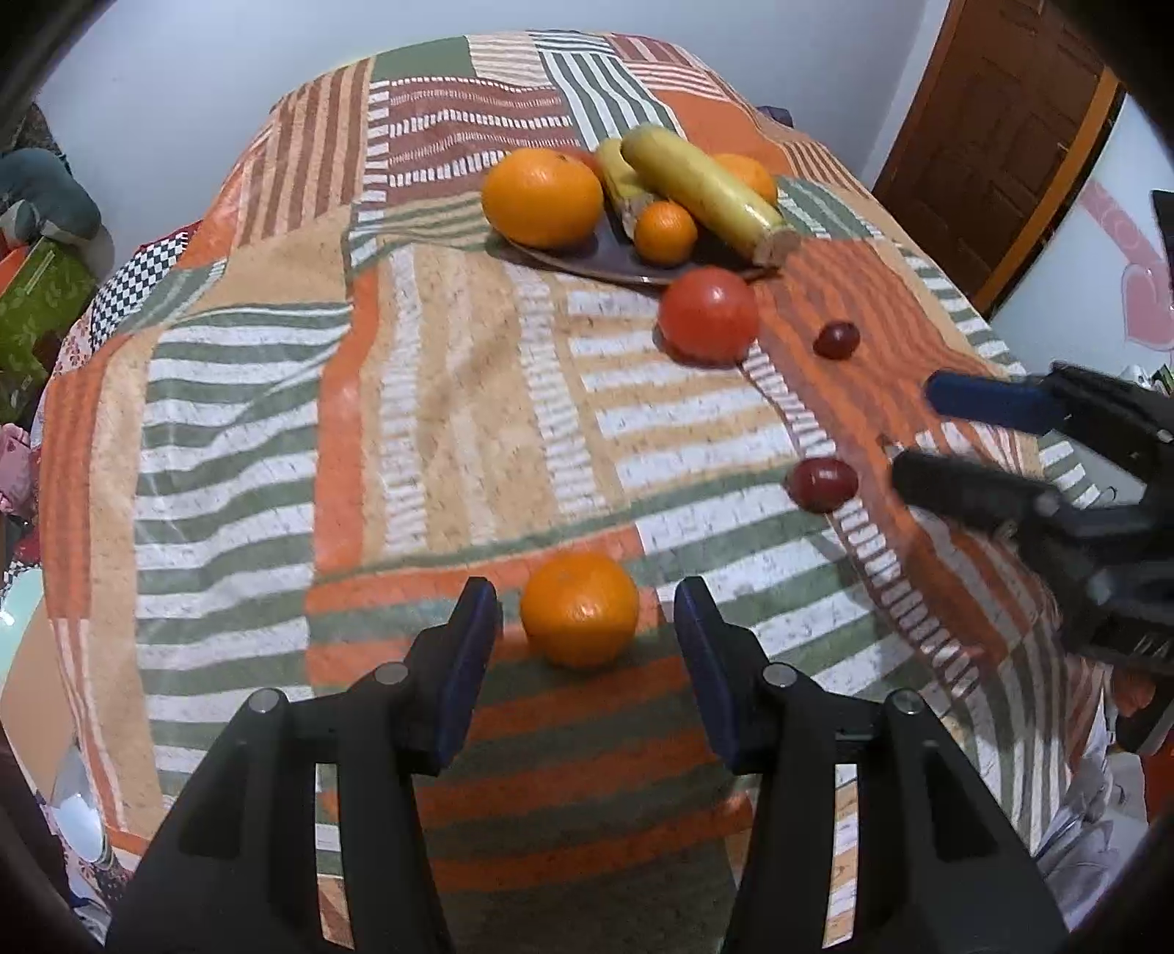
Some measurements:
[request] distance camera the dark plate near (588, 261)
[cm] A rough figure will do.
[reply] 23 centimetres
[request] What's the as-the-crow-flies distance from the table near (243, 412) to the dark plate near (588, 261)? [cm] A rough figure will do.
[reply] 20 centimetres
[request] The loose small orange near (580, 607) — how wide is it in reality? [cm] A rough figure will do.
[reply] 3 centimetres
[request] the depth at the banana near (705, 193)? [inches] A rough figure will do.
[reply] 8 inches
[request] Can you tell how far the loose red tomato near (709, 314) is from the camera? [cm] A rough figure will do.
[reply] 18 centimetres
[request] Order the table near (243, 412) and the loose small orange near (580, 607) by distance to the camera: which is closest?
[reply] the loose small orange
